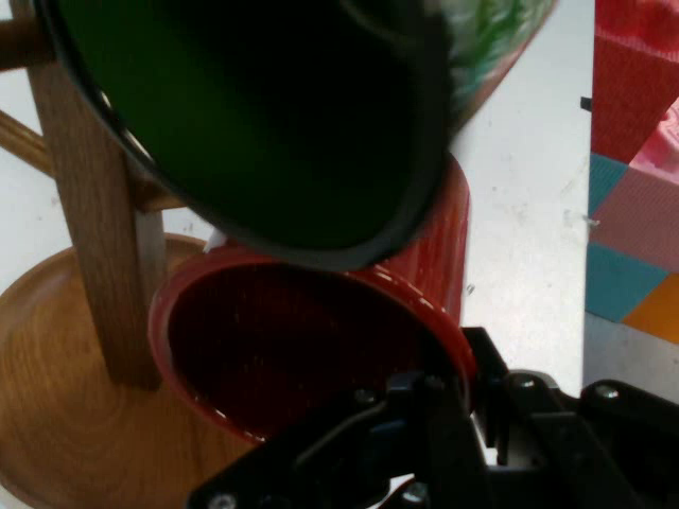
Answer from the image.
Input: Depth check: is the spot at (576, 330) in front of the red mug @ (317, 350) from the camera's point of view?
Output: No
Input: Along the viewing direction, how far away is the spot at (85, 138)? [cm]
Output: Around 17.0 centimetres
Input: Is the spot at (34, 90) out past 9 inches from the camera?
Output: No
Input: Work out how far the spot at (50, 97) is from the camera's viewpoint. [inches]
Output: Around 6.3 inches
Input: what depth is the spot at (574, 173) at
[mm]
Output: Around 449 millimetres
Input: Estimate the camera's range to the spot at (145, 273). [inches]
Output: Around 9.1 inches
